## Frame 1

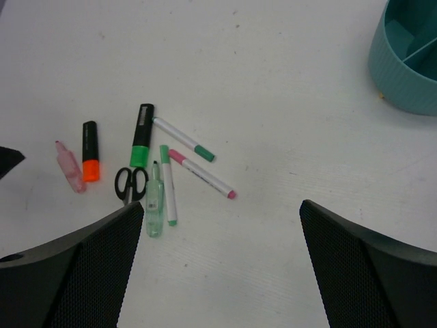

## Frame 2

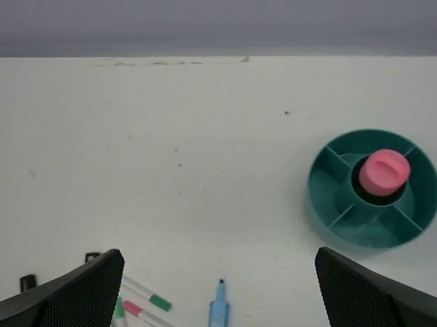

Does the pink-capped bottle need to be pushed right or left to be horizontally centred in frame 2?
left
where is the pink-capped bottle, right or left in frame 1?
left
